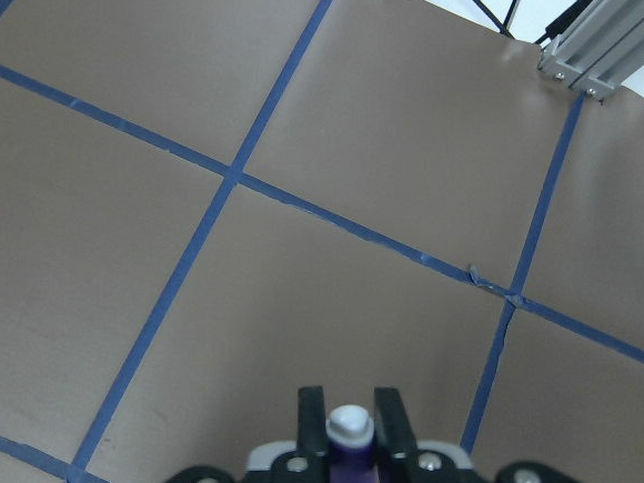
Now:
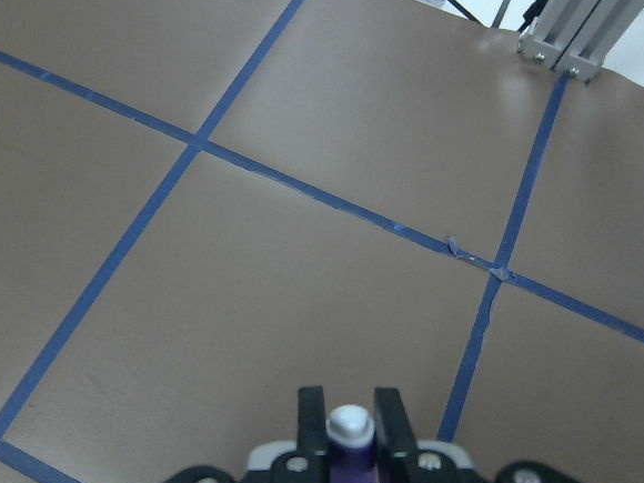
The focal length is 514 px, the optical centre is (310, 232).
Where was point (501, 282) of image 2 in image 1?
[515, 308]
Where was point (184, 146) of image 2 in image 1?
[221, 179]
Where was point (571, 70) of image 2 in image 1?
[588, 90]
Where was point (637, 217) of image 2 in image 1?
[639, 240]
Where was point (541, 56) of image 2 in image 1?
[561, 75]
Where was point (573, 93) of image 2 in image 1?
[588, 112]
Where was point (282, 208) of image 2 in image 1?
[317, 241]
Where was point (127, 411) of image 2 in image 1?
[192, 441]
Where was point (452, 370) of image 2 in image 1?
[472, 392]
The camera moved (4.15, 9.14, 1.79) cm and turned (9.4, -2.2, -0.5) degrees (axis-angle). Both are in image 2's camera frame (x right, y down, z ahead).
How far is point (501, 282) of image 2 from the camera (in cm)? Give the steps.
Match in image 1: (515, 308)
Lens distortion: small
With the camera's turn undone = (515, 308) rotated by (-9.4, 2.2, 0.5) degrees = (546, 401)
Disparity in y = 401 - 282 = 119 px
Pixels from centre = 401 - 232 = 169 px
Depth = (focal length * move down - pixels from centre * move ahead) / disparity = (514 * 9.14 - 169 * 1.79) / 119 = (4697.96 - 302.51) / 119 = 4395.45 / 119 = 36.9 cm
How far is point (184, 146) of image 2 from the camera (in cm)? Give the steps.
Match in image 1: (221, 179)
Lens distortion: small
With the camera's turn undone = (221, 179) rotated by (-9.4, 2.2, 0.5) degrees = (242, 263)
Disparity in y = 263 - 146 = 117 px
Pixels from centre = 263 - 232 = 31 px
Depth = (focal length * move down - pixels from centre * move ahead) / disparity = (514 * 9.14 - 31 * 1.79) / 117 = (4697.96 - 55.49) / 117 = 4642.47 / 117 = 39.7 cm
